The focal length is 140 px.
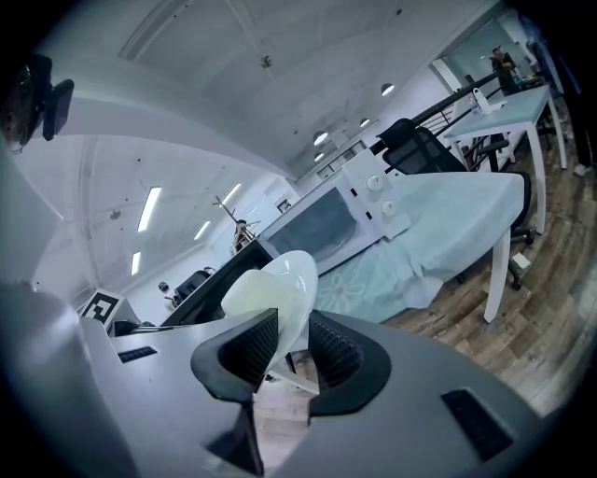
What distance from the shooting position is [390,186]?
30.2cm

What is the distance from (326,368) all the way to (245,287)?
9.7 centimetres

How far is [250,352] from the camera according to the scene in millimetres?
70

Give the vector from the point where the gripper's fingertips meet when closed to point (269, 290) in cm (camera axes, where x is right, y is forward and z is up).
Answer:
(-1.9, 1.8, 0.5)

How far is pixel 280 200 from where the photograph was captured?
5.085 m

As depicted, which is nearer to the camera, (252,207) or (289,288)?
(289,288)

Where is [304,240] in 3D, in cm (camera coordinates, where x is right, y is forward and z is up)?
(2.5, 45.7, -0.4)

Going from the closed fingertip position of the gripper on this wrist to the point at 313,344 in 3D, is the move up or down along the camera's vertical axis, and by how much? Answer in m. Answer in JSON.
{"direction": "down", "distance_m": 0.027}

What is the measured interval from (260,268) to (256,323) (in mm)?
354

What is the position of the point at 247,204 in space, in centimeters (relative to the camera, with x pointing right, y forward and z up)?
(-190.1, 519.8, 132.1)

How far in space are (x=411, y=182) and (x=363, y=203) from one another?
436 millimetres

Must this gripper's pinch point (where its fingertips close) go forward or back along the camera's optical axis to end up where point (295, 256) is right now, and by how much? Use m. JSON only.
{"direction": "forward", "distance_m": 0.045}

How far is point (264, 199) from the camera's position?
5117mm

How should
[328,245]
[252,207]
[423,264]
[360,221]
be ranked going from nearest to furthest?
1. [423,264]
2. [360,221]
3. [328,245]
4. [252,207]

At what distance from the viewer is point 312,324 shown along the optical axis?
0.305 ft

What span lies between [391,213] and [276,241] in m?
0.348

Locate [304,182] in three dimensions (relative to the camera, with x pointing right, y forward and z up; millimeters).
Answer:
(327, 5781, 2423)

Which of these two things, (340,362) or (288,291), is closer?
(340,362)

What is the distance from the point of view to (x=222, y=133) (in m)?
1.342

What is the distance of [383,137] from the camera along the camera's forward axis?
0.755m

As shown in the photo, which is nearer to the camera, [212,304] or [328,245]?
[212,304]

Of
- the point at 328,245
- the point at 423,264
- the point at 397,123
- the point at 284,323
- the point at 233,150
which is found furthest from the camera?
the point at 233,150

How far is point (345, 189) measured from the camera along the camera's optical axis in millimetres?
362

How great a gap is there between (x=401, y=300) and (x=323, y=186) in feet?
1.134

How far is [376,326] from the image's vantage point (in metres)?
0.068

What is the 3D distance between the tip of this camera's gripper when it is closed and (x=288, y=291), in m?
0.018

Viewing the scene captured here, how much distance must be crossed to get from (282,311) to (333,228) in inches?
13.77
